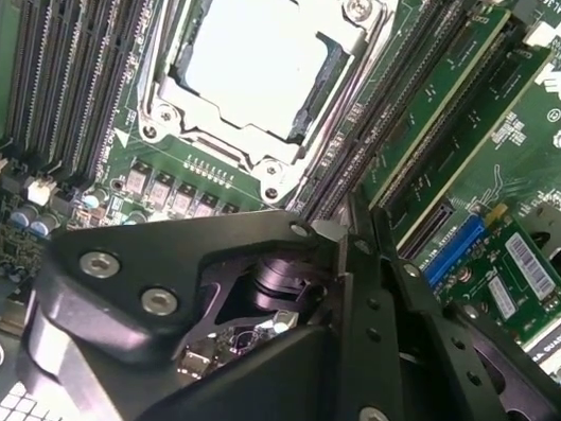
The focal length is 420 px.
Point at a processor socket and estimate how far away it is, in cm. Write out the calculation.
Location: (262, 67)
Edge pixels: (162, 8), (350, 105)
Size in the image = sqrt((350 - 162)**2 + (105 - 8)**2) = 212 px
Real size ~ 7.5 cm
Distance from the camera = focal length * real size / size in the image = 420 * 7.5 / 212 = 14.9 cm
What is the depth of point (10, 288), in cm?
21.3
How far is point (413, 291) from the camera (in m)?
0.118
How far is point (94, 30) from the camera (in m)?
0.152
